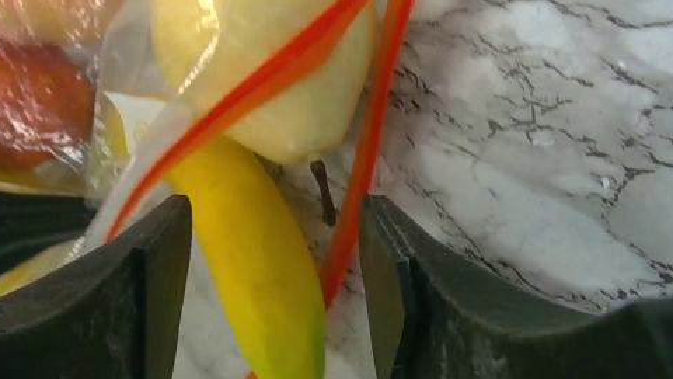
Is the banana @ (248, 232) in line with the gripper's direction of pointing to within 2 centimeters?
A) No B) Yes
A

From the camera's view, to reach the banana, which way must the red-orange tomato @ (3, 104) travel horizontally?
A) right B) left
A

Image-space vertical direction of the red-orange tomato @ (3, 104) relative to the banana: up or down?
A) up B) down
A

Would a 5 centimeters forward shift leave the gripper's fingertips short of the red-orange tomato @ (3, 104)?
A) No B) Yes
B

